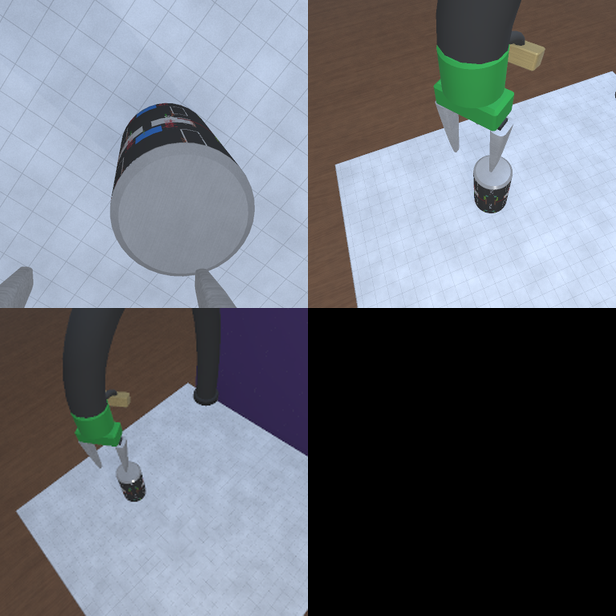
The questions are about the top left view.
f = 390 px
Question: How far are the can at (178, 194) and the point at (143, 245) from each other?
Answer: 1.2 in

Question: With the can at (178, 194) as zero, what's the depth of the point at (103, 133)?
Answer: 4.6 in

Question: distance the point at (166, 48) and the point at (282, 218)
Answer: 6.3 in

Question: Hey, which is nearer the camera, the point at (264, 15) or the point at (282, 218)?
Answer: The point at (264, 15)

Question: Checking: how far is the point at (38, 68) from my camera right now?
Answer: 10.8 in

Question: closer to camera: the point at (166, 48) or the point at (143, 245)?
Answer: The point at (143, 245)

